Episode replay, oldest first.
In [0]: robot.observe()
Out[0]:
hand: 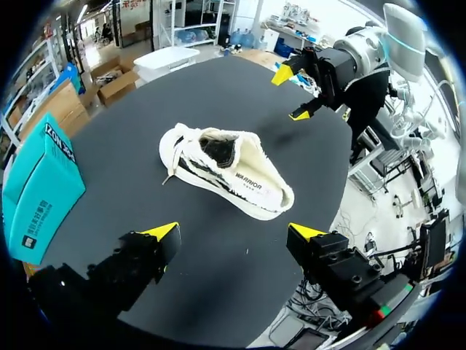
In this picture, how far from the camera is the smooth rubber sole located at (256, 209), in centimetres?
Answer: 24.9
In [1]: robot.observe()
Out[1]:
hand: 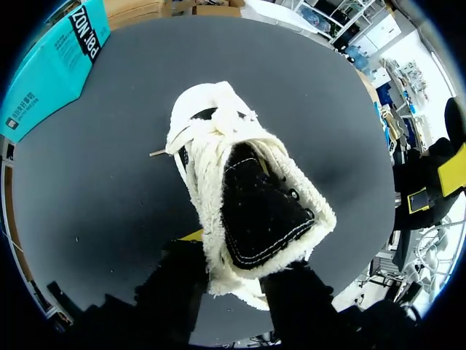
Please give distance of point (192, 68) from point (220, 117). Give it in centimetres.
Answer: 15.5
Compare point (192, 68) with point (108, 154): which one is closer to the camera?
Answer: point (108, 154)
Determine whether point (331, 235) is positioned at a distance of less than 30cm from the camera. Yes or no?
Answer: yes
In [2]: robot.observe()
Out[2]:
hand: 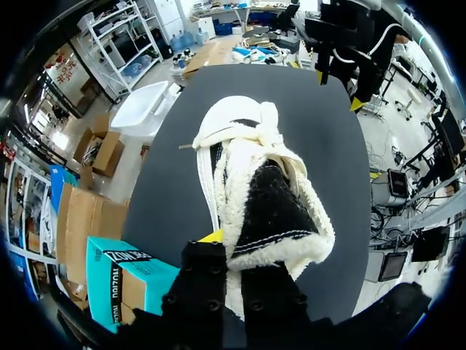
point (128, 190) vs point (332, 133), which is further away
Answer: point (128, 190)
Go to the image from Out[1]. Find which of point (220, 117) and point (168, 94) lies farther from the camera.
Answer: point (168, 94)
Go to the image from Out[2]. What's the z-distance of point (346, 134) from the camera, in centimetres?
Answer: 37.0
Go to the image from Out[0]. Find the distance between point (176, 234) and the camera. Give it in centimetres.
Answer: 10.2
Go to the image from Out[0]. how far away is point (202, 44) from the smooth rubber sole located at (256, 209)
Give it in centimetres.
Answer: 377.7
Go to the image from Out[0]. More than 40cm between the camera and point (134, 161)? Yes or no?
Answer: no
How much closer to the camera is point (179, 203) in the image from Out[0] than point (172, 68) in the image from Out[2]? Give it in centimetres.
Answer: 125.1
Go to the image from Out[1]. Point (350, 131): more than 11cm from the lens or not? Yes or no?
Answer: yes
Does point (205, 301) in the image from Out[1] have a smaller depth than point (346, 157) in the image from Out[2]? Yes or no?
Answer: yes
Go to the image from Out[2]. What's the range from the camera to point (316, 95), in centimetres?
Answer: 44.8
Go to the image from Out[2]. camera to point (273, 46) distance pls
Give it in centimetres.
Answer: 89.4
